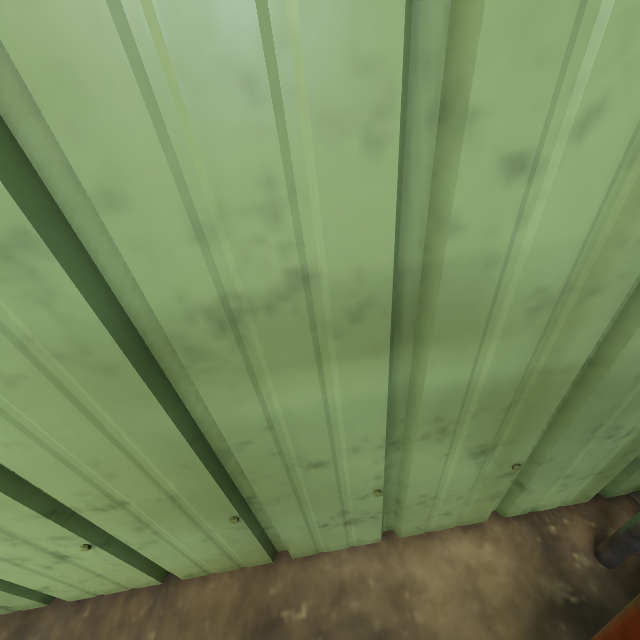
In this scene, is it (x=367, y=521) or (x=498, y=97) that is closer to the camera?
(x=498, y=97)

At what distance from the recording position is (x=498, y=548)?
0.688 metres

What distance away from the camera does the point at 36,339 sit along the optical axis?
266mm

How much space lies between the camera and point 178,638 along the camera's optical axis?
0.627 meters

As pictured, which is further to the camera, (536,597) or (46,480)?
(536,597)

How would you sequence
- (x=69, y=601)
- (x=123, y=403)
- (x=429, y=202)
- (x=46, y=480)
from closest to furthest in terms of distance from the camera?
(x=429, y=202), (x=123, y=403), (x=46, y=480), (x=69, y=601)

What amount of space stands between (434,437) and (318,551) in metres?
0.511

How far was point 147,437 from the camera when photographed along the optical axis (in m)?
0.369

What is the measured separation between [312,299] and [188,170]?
146 millimetres

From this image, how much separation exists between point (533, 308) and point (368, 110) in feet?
0.915

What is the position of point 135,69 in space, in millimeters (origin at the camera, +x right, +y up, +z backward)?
(-112, 151, -169)

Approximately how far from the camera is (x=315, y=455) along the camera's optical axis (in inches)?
17.53

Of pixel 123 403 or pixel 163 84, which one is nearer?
pixel 163 84

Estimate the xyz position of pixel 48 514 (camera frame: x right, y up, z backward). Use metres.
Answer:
(-0.443, -0.317, -0.457)

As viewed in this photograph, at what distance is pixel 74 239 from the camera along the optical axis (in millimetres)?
235

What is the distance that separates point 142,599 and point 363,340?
2.951 ft

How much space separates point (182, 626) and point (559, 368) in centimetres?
94.1

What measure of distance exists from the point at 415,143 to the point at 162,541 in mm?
782

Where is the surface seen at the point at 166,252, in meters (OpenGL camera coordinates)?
(-0.128, 0.056, -0.234)

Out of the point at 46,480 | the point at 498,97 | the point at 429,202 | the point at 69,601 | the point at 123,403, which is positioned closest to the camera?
the point at 498,97

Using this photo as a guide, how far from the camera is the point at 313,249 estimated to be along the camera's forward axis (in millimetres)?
250

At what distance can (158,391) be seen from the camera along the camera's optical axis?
0.331 meters

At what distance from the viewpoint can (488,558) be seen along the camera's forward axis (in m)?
0.675
